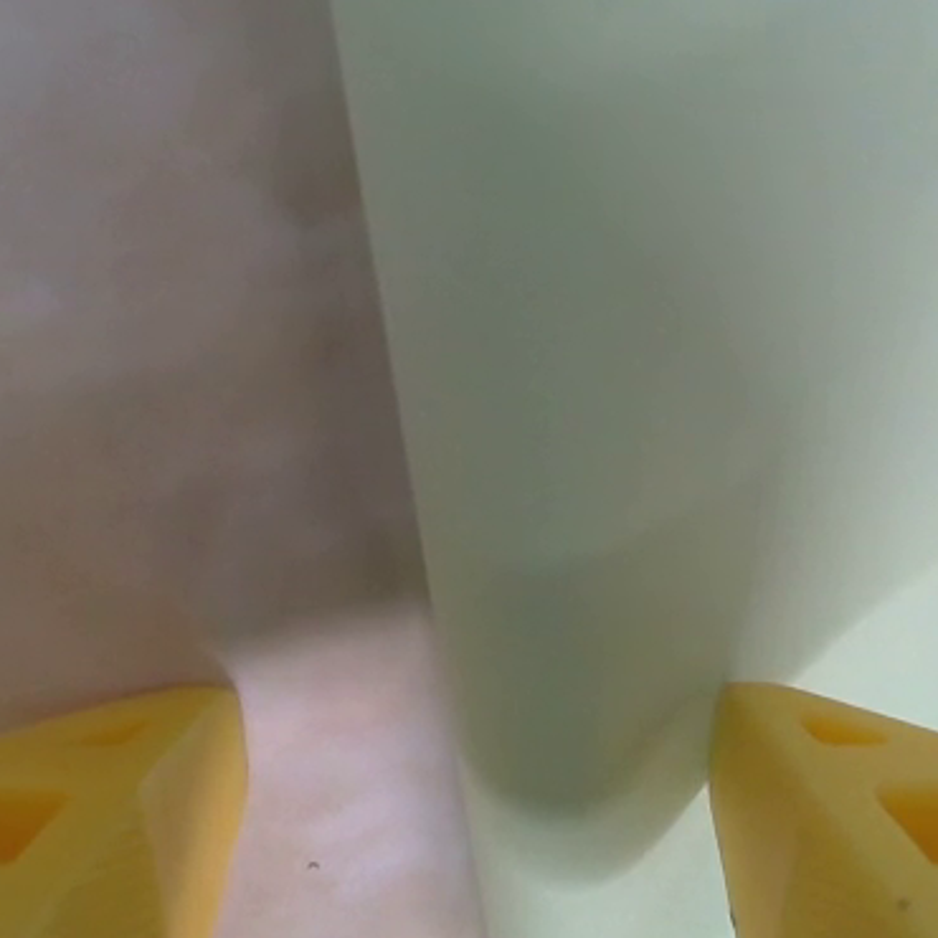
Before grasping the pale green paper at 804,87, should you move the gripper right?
yes
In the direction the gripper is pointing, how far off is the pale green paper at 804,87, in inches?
roughly 0.4 in
